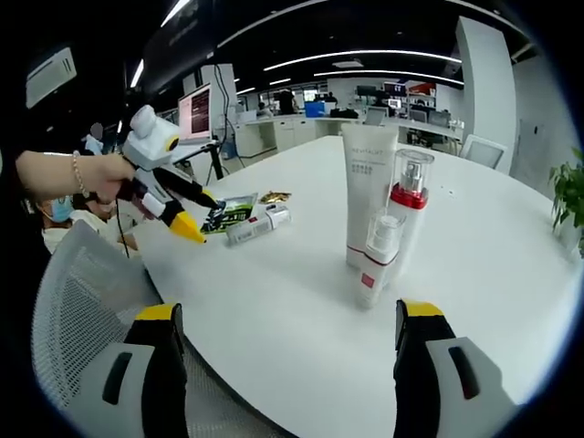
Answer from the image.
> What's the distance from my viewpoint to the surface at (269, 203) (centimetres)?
About 45.4 centimetres
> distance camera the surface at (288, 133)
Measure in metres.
About 2.787 metres
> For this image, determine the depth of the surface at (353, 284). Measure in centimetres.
About 23.6 centimetres
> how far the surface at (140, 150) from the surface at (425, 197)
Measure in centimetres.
About 33.2 centimetres
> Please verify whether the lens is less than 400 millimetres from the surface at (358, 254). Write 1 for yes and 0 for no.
1
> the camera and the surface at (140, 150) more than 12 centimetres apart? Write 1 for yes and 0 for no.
1
